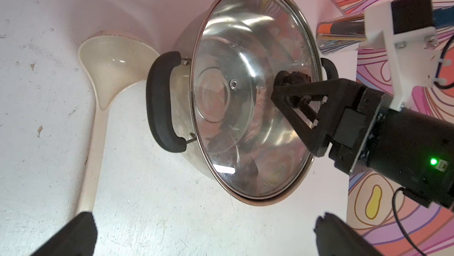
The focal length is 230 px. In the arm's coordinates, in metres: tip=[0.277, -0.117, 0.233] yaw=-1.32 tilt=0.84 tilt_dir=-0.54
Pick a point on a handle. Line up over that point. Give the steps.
Handle: at (158, 88)
Going straight down, the gripper lands at: (88, 156)
Error right in the picture ~ 0.027 m
Error up in the picture ~ 0.064 m
Picture right, in the arm's axes = (cos(yaw), sin(yaw)) = (cos(-1.32), sin(-1.32)) = (0.248, -0.969)
Picture up, in the arm's axes = (-sin(yaw), cos(yaw)) = (0.969, 0.248)
Move = error right * picture right + error up * picture up = 0.027 * (0.248, -0.969) + 0.064 * (0.969, 0.248) = (0.069, -0.010) m
New position = tip + move = (0.277, -0.117) + (0.069, -0.010) = (0.346, -0.127) m
Length of the move = sqrt(0.069**2 + (-0.010)**2) = 0.070 m
Already lined up (within 0.02 m)? 0.070 >= 0.02, so no
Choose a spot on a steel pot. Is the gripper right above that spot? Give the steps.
Steel pot: at (215, 118)
Going straight down, the gripper lands at: (88, 156)
Error right in the picture ~ 0.192 m
Error up in the picture ~ 0.039 m
Picture right, in the arm's axes = (cos(yaw), sin(yaw)) = (cos(-1.32), sin(-1.32)) = (0.248, -0.969)
Picture up, in the arm's axes = (-sin(yaw), cos(yaw)) = (0.969, 0.248)
Move = error right * picture right + error up * picture up = 0.192 * (0.248, -0.969) + 0.039 * (0.969, 0.248) = (0.085, -0.176) m
New position = tip + move = (0.277, -0.117) + (0.085, -0.176) = (0.362, -0.293) m
Length of the move = sqrt(0.085**2 + (-0.176)**2) = 0.195 m
Lined up (within 0.02 m)? 0.195 >= 0.02, so no
